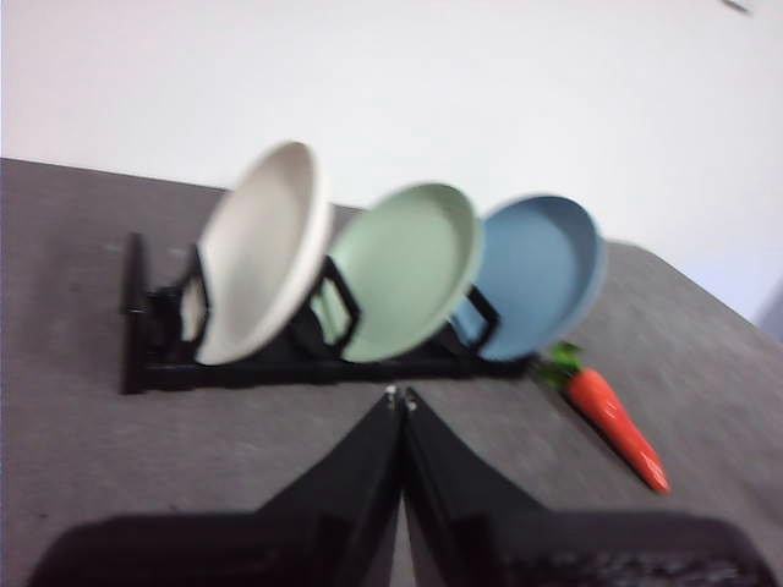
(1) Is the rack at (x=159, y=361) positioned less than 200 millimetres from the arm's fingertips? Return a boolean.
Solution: false
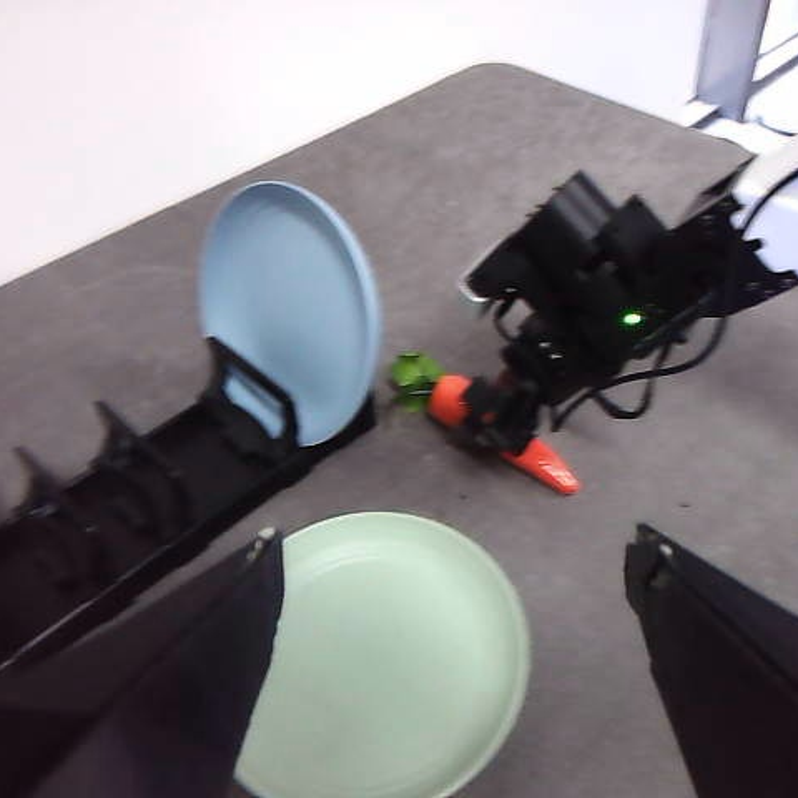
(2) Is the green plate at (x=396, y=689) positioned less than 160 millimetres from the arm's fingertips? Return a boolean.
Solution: false
